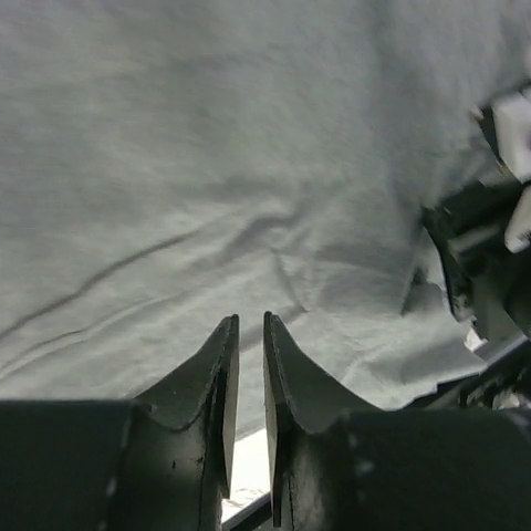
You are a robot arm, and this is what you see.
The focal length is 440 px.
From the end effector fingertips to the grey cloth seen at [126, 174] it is 9.2 centimeters.
